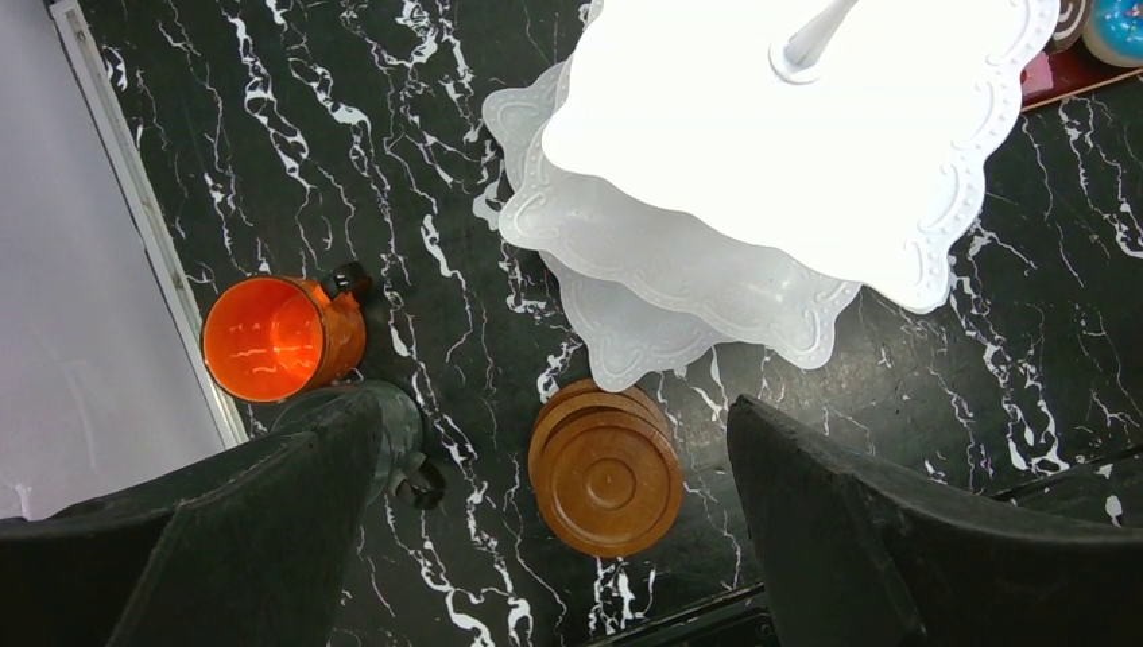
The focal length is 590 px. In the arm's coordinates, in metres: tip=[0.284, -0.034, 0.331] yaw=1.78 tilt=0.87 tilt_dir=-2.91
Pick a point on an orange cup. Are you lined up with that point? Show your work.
Orange cup: at (283, 330)
Where the gripper would land if lowered vertically: (567, 347)
Offset right in the image ≈ -0.228 m
Offset up in the image ≈ 0.012 m
Image right, in the arm's axes = (cos(yaw), sin(yaw)) = (cos(1.78), sin(1.78)) = (-0.208, 0.978)
Image up, in the arm's axes = (-sin(yaw), cos(yaw)) = (-0.978, -0.208)
Move = offset right × image right + offset up × image up = -0.228 × (-0.208, 0.978) + 0.012 × (-0.978, -0.208) = (0.036, -0.225) m
New position = tip + move = (0.284, -0.034) + (0.036, -0.225) = (0.320, -0.259) m
Length of the move = √(0.036² + (-0.225)²) = 0.228 m
Lined up (within 0.02 m)? 0.228 ≥ 0.02, so no
